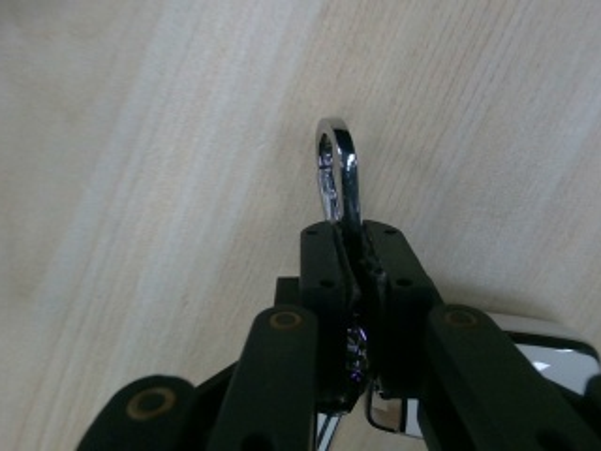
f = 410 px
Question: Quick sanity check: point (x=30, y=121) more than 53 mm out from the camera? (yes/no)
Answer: Yes.

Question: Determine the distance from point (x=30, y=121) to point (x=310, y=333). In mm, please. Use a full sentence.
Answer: Point (x=310, y=333) lies at a distance from point (x=30, y=121) of about 106 mm.

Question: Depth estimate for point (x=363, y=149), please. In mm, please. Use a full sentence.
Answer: Point (x=363, y=149) is at a depth of 117 mm.

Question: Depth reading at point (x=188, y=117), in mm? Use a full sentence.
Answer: Looking through the camera, point (x=188, y=117) is about 117 mm away.

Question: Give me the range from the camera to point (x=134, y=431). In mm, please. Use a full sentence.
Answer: The distance from the camera to point (x=134, y=431) is 51 mm.

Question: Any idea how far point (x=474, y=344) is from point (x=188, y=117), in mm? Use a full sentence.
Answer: As the crow flies, point (x=474, y=344) to point (x=188, y=117) is 94 mm.

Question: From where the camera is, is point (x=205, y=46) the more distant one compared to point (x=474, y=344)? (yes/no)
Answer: Yes.

